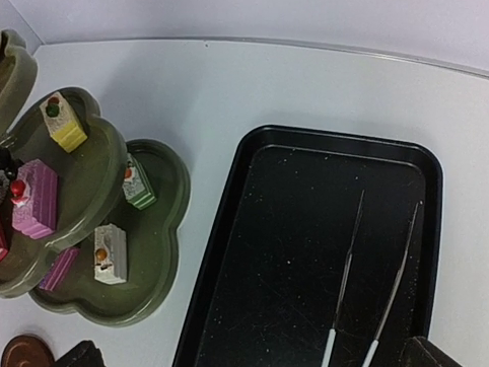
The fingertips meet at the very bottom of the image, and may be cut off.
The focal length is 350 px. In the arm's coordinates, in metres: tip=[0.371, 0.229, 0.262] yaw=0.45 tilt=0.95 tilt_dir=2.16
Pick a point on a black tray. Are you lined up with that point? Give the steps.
Black tray: at (249, 355)
Where the gripper would land if it went straight down: (304, 356)
Gap right in the picture ≈ -0.057 m
Gap up in the picture ≈ 0.003 m
Picture right, in the arm's axes = (cos(yaw), sin(yaw)) = (cos(0.45), sin(0.45)) = (0.900, 0.435)
Picture up, in the arm's axes = (-sin(yaw), cos(yaw)) = (-0.435, 0.900)
Move = gap right × picture right + gap up × picture up = -0.057 × (0.900, 0.435) + 0.003 × (-0.435, 0.900) = (-0.053, -0.022) m
Goal = tip + move = (0.371, 0.229) + (-0.053, -0.022) = (0.318, 0.207) m
Length of the move = √((-0.053)² + (-0.022)²) = 0.057 m
Lined up (within 0.02 m)? 0.057 ≥ 0.02, so no
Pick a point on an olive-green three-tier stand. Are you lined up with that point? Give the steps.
Olive-green three-tier stand: at (91, 202)
Where the gripper would land if it went straight down: (304, 356)
Gap right in the picture ≈ -0.158 m
Gap up in the picture ≈ 0.120 m
Picture right, in the arm's axes = (cos(yaw), sin(yaw)) = (cos(0.45), sin(0.45)) = (0.900, 0.435)
Picture up, in the arm's axes = (-sin(yaw), cos(yaw)) = (-0.435, 0.900)
Move = gap right × picture right + gap up × picture up = -0.158 × (0.900, 0.435) + 0.120 × (-0.435, 0.900) = (-0.194, 0.039) m
Goal = tip + move = (0.371, 0.229) + (-0.194, 0.039) = (0.177, 0.268) m
Length of the move = √((-0.194)² + 0.039²) = 0.198 m
Lined up (within 0.02 m)? 0.198 ≥ 0.02, so no
